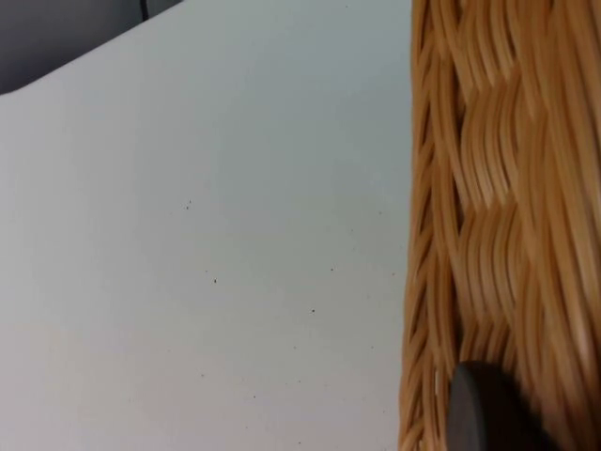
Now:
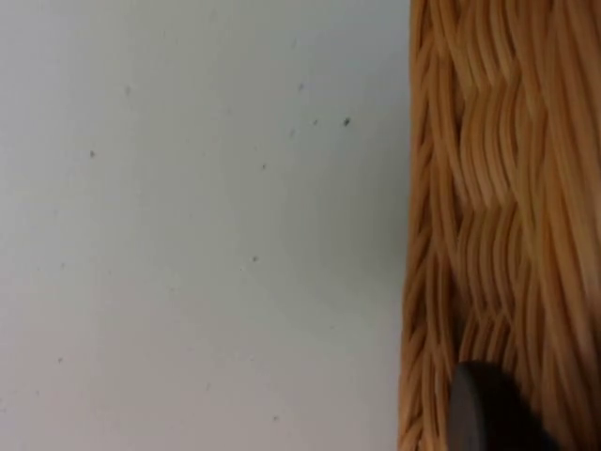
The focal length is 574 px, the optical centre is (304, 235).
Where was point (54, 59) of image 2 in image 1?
[286, 250]
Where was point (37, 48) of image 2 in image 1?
[277, 245]
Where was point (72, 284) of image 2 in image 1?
[302, 388]
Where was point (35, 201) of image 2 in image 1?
[279, 336]
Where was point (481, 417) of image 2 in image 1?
on the gripper
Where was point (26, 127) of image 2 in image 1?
[273, 292]
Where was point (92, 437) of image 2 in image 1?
out of view
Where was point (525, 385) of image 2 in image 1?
on the gripper
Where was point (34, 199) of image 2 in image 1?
[278, 335]
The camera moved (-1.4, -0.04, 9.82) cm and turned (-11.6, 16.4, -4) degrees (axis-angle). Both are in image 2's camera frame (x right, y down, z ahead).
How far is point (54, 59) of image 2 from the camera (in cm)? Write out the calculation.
In image 1: (286, 250)
Lens distortion: small
With the camera's turn undone = (286, 250) rotated by (11.6, -16.4, 4) degrees = (116, 122)
Parallax in y = 122 - 59 = 63 px
Pixels from centre = 122 - 235 = -113 px
Depth = (focal length * move down - pixels from centre * move ahead) / parallax = (574 * (-0.04) - (-113) * 9.82) / 63 = (-22.96 - (-1109.66)) / 63 = 1086.7 / 63 = 17.2 cm
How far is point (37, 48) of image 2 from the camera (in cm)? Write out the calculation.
In image 1: (277, 245)
Lens distortion: small
With the camera's turn undone = (277, 245) rotated by (11.6, -16.4, 4) degrees = (106, 116)
Parallax in x = 106 - 37 = 69 px
Pixels from centre = 106 - 304 = -198 px
Depth = (focal length * move right - pixels from centre * move ahead) / parallax = (574 * (-1.4) - (-198) * 9.82) / 69 = (-803.6 - (-1944.36)) / 69 = 1140.76 / 69 = 16.5 cm
